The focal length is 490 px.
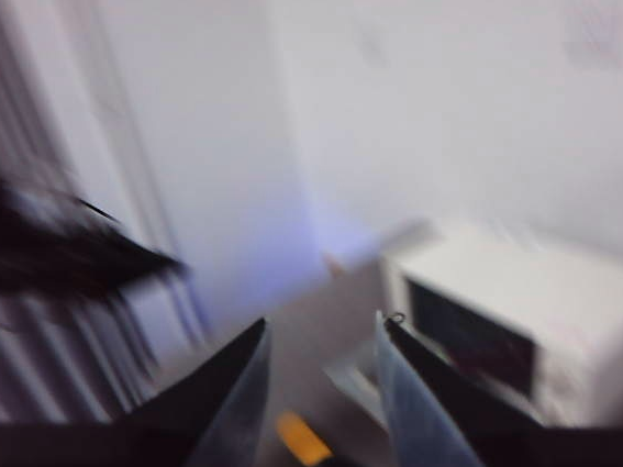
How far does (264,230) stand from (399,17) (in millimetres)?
906

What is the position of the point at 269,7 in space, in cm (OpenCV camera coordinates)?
(-11.6, -63.2, 139.2)

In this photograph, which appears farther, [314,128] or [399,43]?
[314,128]

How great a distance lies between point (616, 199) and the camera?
82.1 cm

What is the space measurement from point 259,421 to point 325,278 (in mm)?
1047

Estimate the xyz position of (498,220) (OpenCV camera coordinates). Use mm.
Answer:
(403, -29, 1059)

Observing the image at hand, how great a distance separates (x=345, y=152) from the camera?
4.653 ft

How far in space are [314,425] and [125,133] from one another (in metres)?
0.95

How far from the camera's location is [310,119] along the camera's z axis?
1496 millimetres

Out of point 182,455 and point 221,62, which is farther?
point 221,62

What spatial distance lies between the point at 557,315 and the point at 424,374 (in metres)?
0.60

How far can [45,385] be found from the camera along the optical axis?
5.149ft

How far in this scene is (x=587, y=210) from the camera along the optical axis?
876mm

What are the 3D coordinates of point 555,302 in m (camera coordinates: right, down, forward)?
(0.319, 0.091, 0.641)

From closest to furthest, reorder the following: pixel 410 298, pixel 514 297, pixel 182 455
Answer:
pixel 182 455, pixel 514 297, pixel 410 298

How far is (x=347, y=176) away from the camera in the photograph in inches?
58.02

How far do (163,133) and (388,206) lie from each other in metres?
0.67

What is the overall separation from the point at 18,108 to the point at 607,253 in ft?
4.32

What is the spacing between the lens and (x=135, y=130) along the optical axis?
1.37m

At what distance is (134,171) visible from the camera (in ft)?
4.67

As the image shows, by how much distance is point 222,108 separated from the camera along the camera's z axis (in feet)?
4.80

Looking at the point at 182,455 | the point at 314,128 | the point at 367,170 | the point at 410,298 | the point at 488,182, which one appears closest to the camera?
the point at 182,455

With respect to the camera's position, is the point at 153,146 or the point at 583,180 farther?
the point at 153,146
